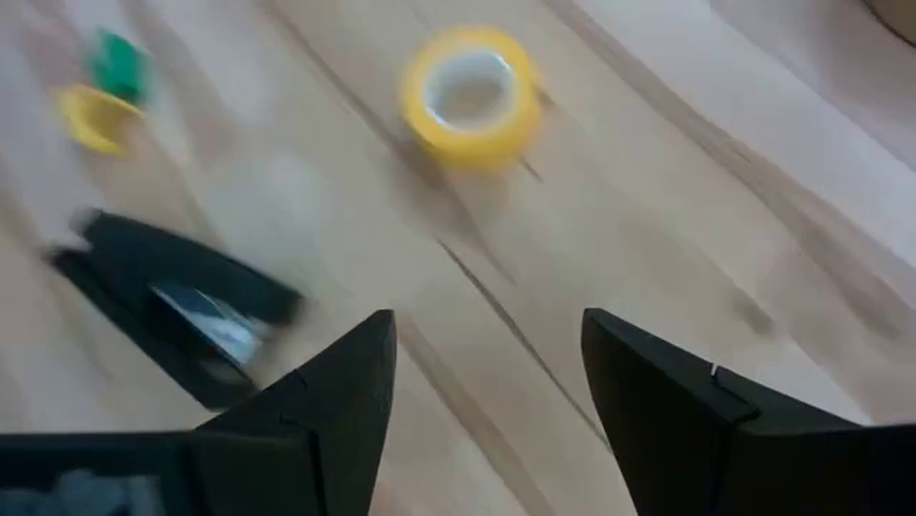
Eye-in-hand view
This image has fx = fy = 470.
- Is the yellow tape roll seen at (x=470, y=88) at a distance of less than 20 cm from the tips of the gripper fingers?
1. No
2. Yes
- 2
